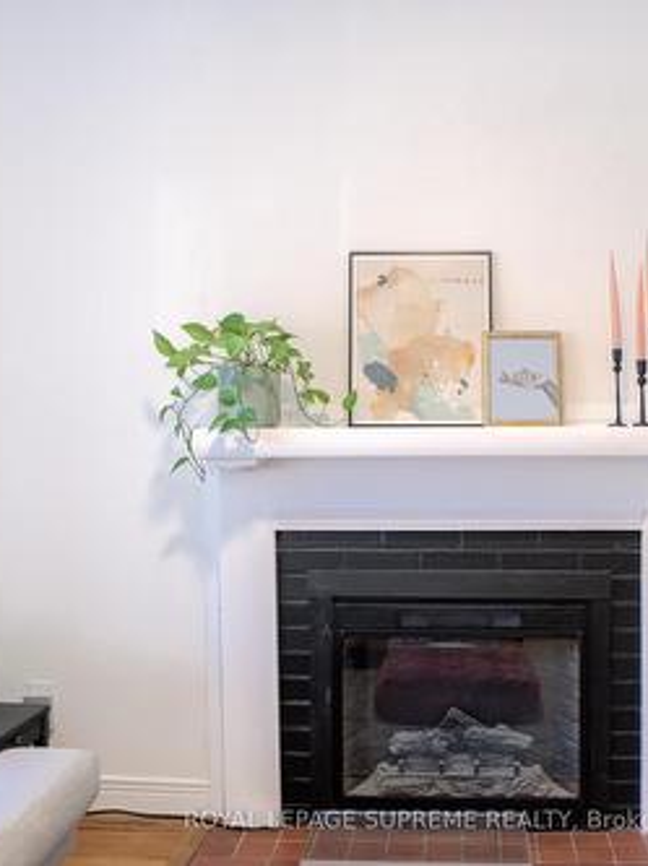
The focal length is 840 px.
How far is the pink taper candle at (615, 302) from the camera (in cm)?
245.5
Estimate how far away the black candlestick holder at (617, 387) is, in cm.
249.3
